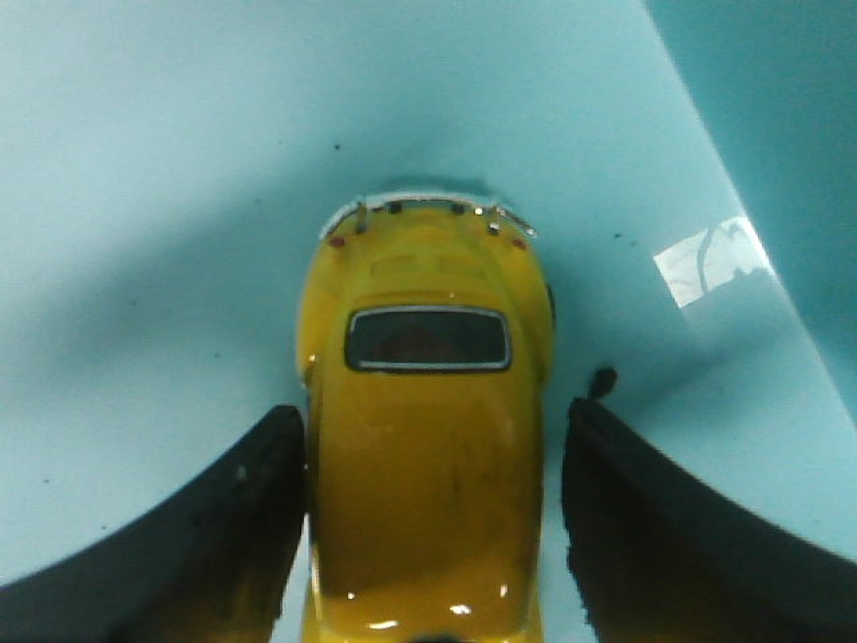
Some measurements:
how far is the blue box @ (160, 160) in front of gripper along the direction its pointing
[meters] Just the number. 0.032
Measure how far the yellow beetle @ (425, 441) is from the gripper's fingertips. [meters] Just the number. 0.021
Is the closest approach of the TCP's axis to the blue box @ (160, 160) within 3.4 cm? nope
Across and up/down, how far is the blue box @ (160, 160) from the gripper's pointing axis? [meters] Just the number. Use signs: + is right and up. (-0.051, 0.051)
